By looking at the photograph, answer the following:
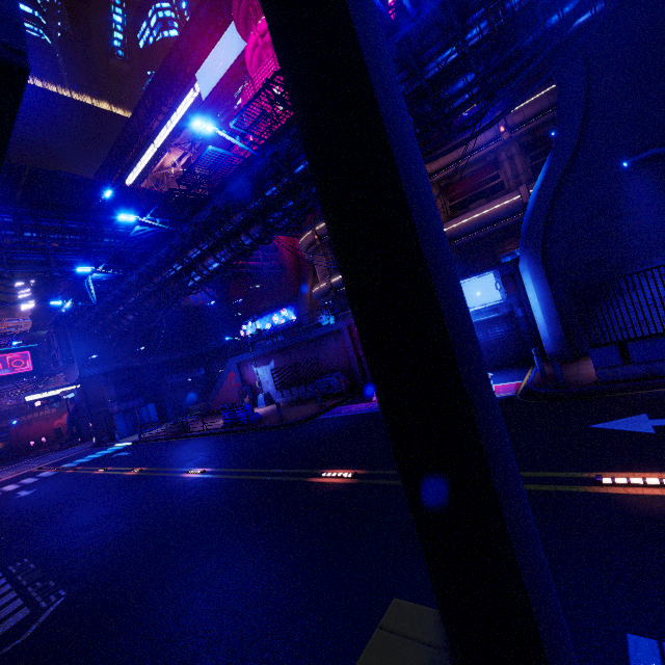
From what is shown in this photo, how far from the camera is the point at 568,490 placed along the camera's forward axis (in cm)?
548

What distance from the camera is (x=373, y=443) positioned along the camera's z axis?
35.2 feet

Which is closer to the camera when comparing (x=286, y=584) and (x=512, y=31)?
(x=286, y=584)

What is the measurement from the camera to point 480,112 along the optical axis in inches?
437

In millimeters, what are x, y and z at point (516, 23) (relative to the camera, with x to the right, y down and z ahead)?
(5842, -9791, 10531)

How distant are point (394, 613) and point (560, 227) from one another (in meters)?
15.7

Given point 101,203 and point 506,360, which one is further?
point 101,203

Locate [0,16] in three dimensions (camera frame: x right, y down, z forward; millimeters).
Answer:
(-2143, -2043, 2146)

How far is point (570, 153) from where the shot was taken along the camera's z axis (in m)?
12.2

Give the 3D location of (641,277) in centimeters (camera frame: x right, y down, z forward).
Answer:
(1099, -194, 1182)

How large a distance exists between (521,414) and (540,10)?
1191 cm

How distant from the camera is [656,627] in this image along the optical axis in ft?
10.2

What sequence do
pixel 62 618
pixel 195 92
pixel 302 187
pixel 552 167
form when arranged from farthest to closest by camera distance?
pixel 195 92
pixel 302 187
pixel 552 167
pixel 62 618

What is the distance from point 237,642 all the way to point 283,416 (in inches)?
613

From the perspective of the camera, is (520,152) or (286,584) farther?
(520,152)

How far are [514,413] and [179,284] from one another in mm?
22915

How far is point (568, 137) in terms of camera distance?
12219 mm

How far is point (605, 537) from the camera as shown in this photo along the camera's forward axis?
170 inches

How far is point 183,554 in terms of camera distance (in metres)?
7.10

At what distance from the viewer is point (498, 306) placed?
16.4m

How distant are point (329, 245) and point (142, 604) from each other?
2639 cm

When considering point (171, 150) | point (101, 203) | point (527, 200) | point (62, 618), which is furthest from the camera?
point (171, 150)

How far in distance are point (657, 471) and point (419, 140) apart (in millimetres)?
12353
